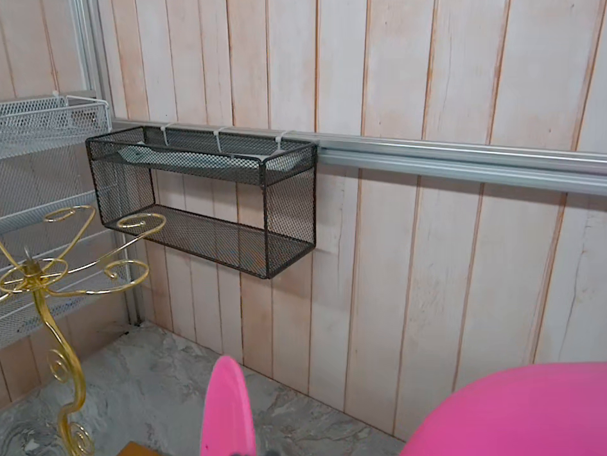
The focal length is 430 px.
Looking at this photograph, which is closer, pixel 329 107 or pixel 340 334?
pixel 329 107

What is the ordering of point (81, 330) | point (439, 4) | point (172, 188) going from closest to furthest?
point (439, 4)
point (172, 188)
point (81, 330)

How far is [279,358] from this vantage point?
73.2 centimetres

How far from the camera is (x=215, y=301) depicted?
0.779 metres

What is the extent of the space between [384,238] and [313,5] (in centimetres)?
29.1

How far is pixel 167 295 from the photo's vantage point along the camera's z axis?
2.781 feet

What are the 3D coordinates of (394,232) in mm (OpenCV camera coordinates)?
(111, 6, 572)

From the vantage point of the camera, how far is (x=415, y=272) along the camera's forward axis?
0.571 metres

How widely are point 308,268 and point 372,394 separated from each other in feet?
0.647

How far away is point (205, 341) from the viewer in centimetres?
82.6

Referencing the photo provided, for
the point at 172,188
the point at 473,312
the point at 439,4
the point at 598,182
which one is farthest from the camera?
the point at 172,188

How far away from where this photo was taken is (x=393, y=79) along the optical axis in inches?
20.52

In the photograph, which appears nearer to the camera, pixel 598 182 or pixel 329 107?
pixel 598 182

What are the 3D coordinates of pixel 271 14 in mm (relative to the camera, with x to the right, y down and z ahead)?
(-47, -267, 574)

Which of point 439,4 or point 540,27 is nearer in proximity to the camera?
point 540,27

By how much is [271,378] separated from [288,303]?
13.0cm

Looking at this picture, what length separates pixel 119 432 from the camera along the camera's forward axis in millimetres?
607

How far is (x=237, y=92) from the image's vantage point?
63.3 centimetres

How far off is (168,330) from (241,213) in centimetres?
34.8

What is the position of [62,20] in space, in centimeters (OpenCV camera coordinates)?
(-41.3, -33.1, 69.0)

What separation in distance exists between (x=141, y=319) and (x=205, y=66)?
0.533 meters

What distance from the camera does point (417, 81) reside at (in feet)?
1.666

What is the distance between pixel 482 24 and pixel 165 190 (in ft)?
1.785
